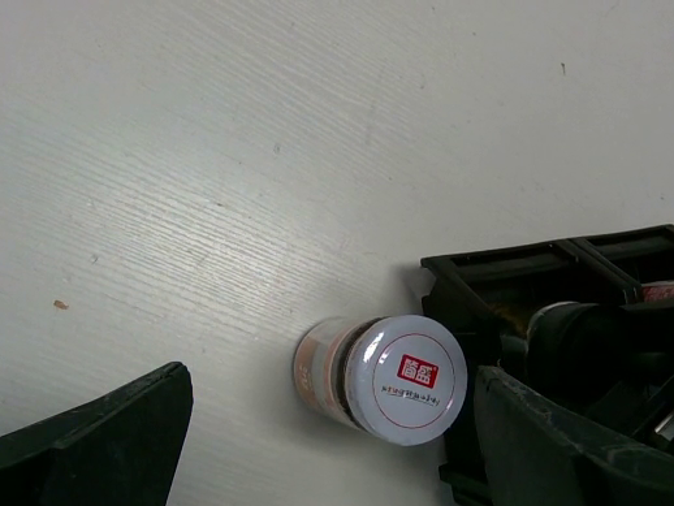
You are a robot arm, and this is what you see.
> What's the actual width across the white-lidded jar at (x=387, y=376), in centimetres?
5.5 cm
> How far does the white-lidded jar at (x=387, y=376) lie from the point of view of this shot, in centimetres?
23.3 cm
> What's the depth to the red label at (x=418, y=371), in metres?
0.239 m
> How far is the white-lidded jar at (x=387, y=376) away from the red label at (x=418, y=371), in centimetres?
1.6 cm
